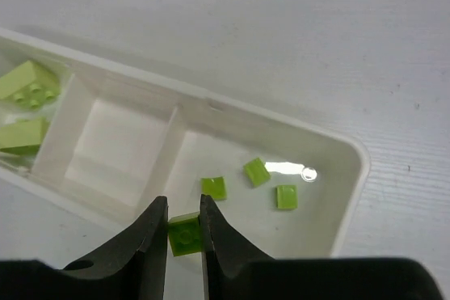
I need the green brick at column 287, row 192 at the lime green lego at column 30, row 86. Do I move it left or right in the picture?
left
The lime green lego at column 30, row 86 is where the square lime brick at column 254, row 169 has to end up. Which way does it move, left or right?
left
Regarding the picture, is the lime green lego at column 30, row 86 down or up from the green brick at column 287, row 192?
up
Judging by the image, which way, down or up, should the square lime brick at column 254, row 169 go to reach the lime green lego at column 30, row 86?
up
